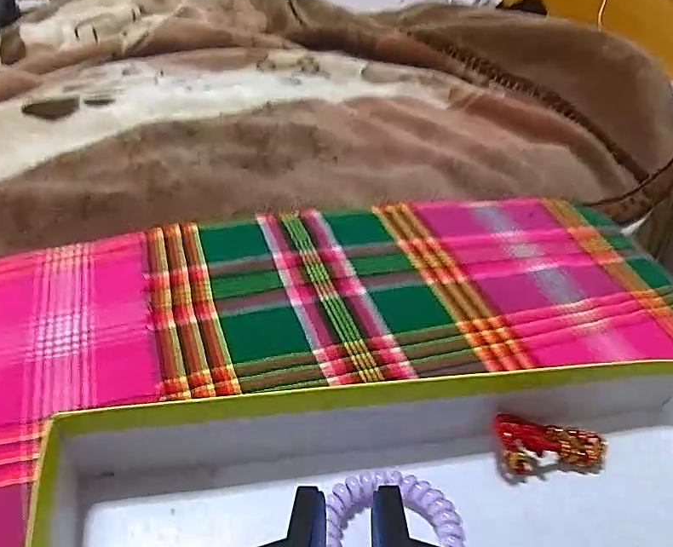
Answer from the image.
Pixel <109, 377> has a depth from the camera of 207 millimeters.
In this photo, of pixel <296, 353> and pixel <215, 19>, the more distant one is pixel <215, 19>.
Between pixel <488, 278> and pixel <626, 101>, the nearer to the camera turns out to be pixel <488, 278>.
In camera coordinates, pixel <81, 271> has a depth of 262 millimeters.
The estimated distance from pixel <84, 101> to pixel <109, 377> is 523 millimeters.
As far as I can tell, pixel <84, 101> is 594 millimeters from the camera.
